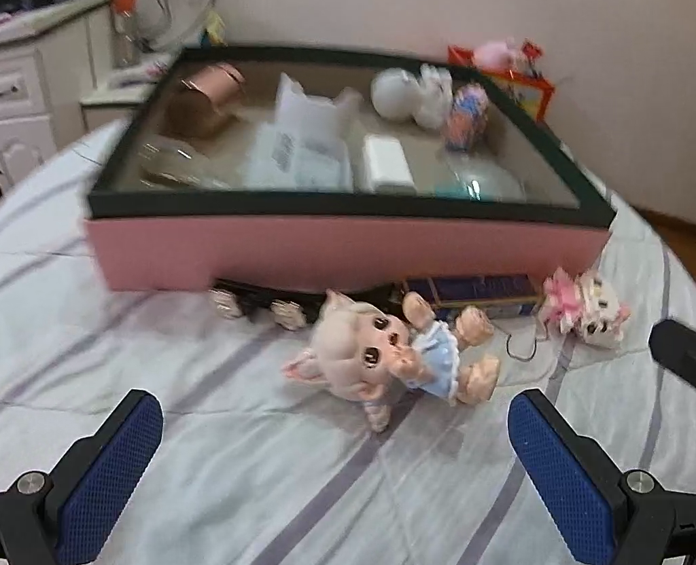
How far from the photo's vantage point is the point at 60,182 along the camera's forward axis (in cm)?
24.3

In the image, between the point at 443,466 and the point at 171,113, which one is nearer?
the point at 443,466

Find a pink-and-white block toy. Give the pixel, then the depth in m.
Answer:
(590, 305), 0.202 m

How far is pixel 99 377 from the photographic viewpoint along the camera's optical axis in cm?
15.6

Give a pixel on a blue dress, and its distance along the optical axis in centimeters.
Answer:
[440,362], 15.4 centimeters

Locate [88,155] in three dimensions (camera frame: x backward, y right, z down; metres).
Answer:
(-0.269, -0.200, -0.098)

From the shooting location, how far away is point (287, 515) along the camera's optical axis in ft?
0.437

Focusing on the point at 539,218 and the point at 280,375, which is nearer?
the point at 280,375

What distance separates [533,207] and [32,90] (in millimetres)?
1113

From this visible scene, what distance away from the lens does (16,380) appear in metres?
0.143

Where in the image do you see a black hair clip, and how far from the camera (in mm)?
[267,301], 192 mm

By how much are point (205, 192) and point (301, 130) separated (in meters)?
0.110

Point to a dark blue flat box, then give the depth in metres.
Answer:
[478, 291], 0.211 metres

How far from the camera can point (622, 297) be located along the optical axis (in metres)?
0.241

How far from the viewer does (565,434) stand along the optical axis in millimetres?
84

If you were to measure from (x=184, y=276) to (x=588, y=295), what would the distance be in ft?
0.702

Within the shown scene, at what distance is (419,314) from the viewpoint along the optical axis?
0.170m

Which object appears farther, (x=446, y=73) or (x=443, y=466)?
(x=446, y=73)

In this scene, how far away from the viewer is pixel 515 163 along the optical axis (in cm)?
30.3

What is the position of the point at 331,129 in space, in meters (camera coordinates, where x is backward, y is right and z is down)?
(-0.254, -0.010, -0.098)

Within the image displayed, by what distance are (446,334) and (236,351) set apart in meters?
0.091
